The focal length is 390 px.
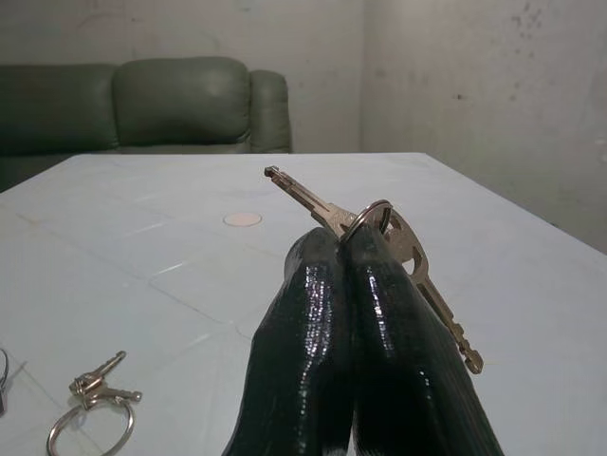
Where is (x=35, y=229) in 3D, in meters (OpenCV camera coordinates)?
(-0.311, 0.011, 0.448)

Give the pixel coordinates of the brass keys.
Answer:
[402,243]

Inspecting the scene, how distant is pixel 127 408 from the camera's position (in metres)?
0.211

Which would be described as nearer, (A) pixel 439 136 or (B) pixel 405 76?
(A) pixel 439 136

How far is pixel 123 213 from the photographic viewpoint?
49.6cm

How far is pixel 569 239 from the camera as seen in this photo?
41.2 cm

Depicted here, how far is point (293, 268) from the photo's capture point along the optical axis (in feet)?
0.254

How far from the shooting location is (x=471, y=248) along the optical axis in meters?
0.397

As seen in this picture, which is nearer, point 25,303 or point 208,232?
point 25,303

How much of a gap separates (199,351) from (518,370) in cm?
20.1

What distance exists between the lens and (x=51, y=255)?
0.386m

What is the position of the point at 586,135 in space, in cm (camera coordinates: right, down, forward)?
(40.1, -11.9, 54.5)

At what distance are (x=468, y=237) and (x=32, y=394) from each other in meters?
0.400

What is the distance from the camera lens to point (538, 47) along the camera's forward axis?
0.642 meters

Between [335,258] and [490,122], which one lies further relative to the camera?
[490,122]

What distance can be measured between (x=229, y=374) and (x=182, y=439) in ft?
0.153

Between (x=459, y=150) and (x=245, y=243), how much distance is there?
65.4 cm

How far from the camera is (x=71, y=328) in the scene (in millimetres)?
277
